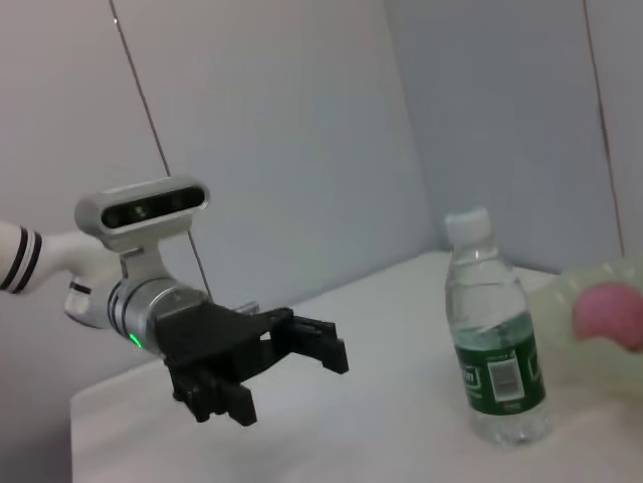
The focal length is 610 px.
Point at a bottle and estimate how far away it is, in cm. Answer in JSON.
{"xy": [498, 347], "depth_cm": 43.9}
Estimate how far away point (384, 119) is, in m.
0.968
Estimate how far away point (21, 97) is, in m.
0.761
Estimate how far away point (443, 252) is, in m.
1.015
